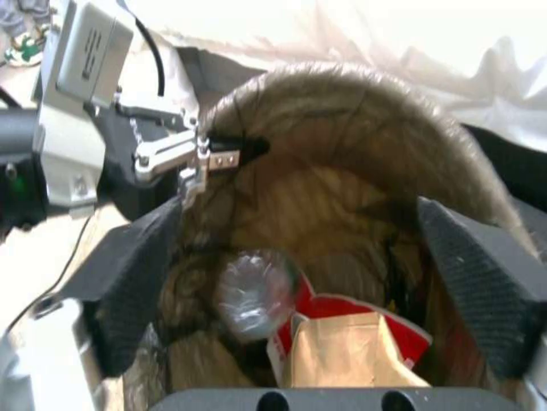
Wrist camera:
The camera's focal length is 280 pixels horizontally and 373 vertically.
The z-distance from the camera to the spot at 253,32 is 637 mm.
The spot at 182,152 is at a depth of 216 mm.
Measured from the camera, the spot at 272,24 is 582 mm away.
